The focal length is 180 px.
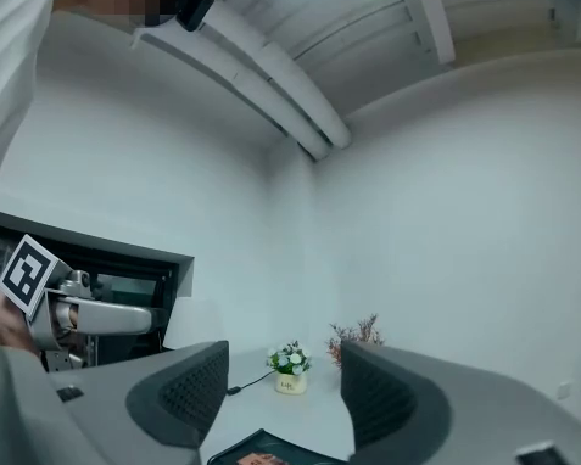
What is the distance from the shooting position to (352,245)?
49.20 inches

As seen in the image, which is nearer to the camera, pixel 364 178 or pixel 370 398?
pixel 370 398

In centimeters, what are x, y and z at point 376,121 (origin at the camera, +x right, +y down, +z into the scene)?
(70.5, -92.4, 133.0)

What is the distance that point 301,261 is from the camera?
1220 mm

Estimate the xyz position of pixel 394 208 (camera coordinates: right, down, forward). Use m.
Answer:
(0.673, -0.164, 1.113)

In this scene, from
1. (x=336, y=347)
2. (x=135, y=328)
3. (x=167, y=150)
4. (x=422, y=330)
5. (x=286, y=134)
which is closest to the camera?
(x=135, y=328)

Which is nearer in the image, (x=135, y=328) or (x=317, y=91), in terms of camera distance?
(x=135, y=328)

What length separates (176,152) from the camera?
3.479 feet

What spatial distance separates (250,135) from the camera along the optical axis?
5.389 ft

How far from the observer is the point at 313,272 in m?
1.22

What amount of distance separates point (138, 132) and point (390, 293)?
1.86m

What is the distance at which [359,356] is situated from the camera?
70 millimetres

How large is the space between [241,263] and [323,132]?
1.31m

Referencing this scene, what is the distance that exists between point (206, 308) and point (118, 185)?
843 mm

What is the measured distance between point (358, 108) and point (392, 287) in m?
1.39

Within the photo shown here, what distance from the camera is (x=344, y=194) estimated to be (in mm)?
1394

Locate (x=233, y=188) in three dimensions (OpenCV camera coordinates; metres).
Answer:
(-0.437, -0.347, 1.366)

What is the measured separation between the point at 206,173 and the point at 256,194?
0.46 m

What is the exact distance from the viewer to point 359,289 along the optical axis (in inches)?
44.59

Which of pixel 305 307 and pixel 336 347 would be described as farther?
pixel 305 307

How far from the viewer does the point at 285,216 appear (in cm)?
143.6

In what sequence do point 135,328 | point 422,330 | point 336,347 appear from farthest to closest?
1. point 422,330
2. point 336,347
3. point 135,328

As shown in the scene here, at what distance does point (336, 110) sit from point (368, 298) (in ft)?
5.17
